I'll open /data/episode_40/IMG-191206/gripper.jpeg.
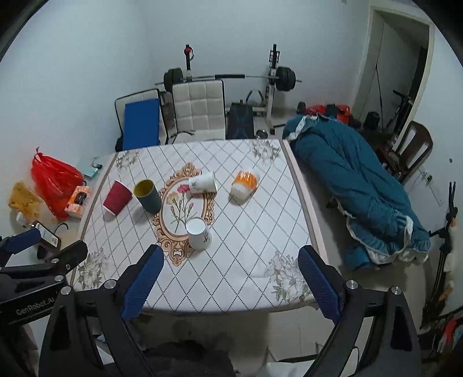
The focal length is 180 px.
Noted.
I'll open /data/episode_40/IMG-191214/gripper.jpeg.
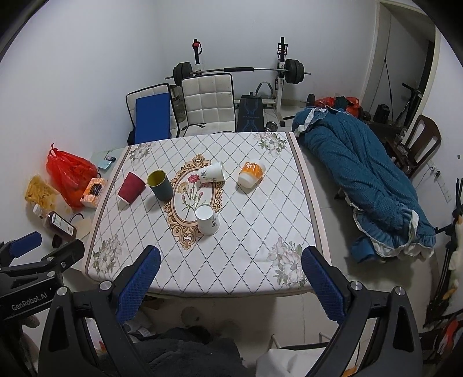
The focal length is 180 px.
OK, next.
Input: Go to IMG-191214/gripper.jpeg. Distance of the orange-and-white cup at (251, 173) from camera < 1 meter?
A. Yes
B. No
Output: A
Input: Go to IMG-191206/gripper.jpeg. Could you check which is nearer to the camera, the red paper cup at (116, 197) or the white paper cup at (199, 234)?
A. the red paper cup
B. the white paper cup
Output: B
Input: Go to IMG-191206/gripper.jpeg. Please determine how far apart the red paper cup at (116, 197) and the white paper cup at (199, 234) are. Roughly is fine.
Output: 0.4 meters.
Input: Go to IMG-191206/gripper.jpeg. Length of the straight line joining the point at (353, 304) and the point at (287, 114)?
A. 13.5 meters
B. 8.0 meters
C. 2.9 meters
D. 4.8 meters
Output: C
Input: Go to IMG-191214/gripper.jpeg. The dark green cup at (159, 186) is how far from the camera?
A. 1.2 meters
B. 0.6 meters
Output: B
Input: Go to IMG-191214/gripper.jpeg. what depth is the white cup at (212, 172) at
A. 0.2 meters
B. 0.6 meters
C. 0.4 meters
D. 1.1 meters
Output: B
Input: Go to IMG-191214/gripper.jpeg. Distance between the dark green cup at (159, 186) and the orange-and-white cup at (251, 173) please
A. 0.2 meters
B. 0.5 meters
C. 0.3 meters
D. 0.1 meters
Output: C
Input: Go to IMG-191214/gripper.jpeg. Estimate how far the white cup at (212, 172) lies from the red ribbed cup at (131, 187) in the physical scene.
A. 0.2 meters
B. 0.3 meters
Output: B
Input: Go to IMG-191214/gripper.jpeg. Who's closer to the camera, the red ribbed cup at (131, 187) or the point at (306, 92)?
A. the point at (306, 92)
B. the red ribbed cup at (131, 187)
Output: B
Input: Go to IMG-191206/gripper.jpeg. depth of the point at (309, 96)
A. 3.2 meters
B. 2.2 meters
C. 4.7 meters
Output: B
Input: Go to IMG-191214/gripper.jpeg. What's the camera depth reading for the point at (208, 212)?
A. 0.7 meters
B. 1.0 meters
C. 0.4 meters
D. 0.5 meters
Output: D
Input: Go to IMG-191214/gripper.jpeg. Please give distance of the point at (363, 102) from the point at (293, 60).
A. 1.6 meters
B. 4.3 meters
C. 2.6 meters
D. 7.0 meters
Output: A
